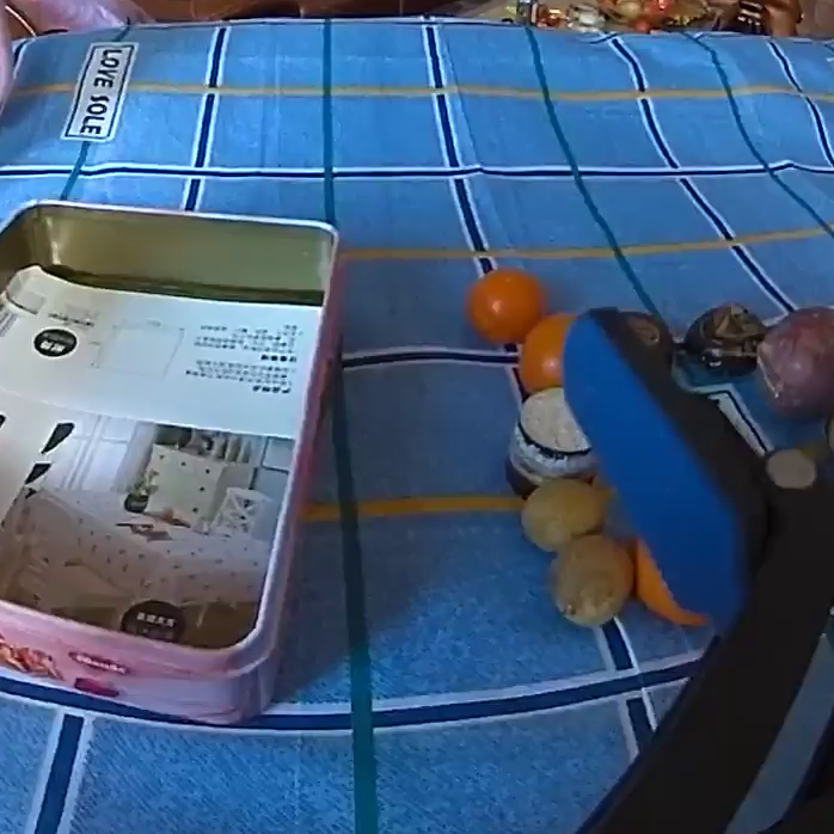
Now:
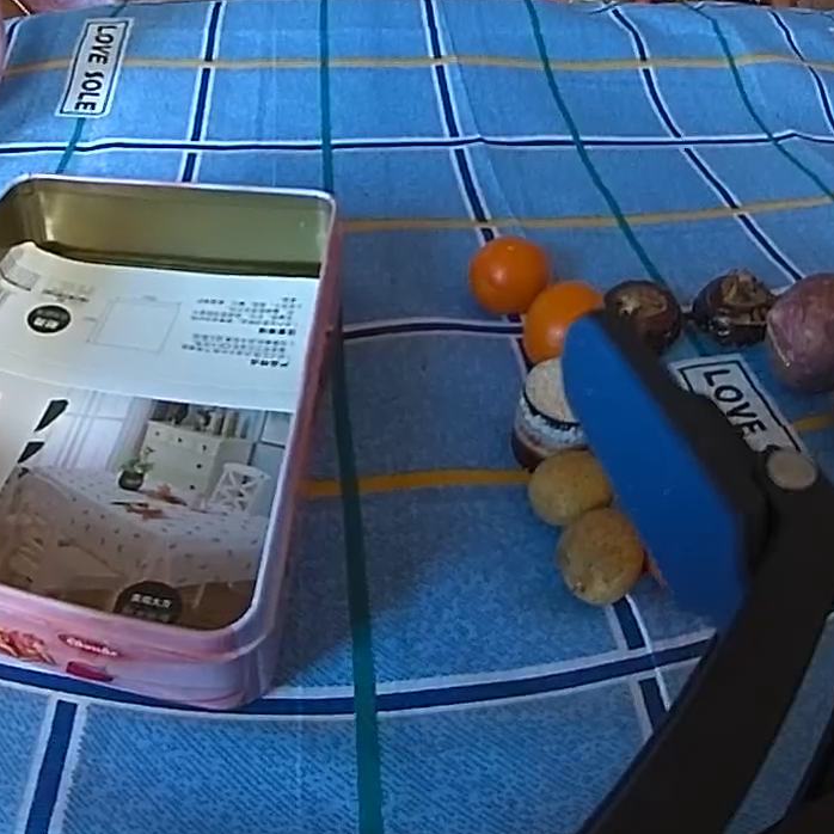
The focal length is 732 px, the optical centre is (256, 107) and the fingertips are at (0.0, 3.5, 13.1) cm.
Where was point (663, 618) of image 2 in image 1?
[650, 640]
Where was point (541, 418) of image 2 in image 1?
[535, 447]
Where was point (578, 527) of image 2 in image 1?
[570, 552]
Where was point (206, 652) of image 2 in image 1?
[209, 670]
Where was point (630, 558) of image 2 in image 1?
[619, 583]
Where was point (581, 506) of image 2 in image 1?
[573, 532]
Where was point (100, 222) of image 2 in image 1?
[106, 248]
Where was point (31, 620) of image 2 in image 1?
[41, 637]
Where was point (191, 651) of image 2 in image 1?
[195, 668]
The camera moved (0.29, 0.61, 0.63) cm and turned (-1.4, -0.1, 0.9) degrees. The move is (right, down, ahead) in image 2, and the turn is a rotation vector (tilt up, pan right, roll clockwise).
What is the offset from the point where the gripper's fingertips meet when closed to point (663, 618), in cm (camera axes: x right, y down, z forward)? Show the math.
In image 1: (650, 640)
Lens distortion: too large to triangulate
Depth by eye ≈ 14.7 cm
Right of the camera ≈ 11.7 cm
Down from the camera ≈ 14.7 cm
From the fingertips = (right, down, depth) − fingertips = (11.7, 14.7, 14.7) − (0.0, 3.5, 13.1) = (11.7, 11.2, 1.6) cm
Between the fingers? no
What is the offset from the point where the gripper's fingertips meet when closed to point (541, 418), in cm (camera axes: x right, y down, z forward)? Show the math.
In image 1: (535, 447)
Lens distortion: too large to triangulate
Depth by eye ≈ 20.4 cm
Right of the camera ≈ 9.0 cm
Down from the camera ≈ 9.9 cm
From the fingertips = (right, down, depth) − fingertips = (9.0, 9.9, 20.4) − (0.0, 3.5, 13.1) = (9.0, 6.4, 7.3) cm
Between the fingers? no
